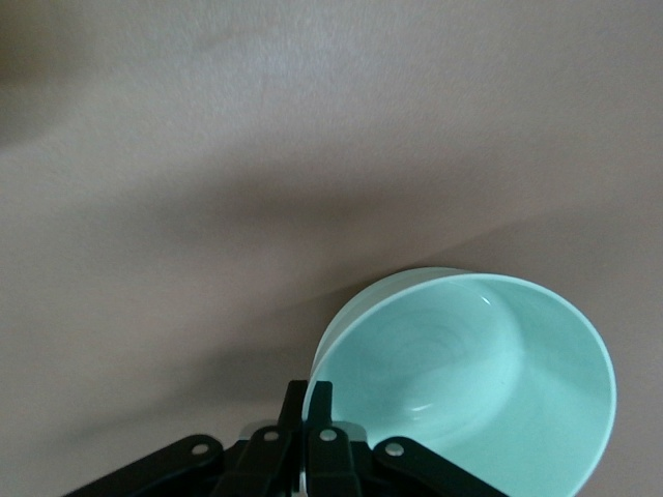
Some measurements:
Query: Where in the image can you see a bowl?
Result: (466, 383)
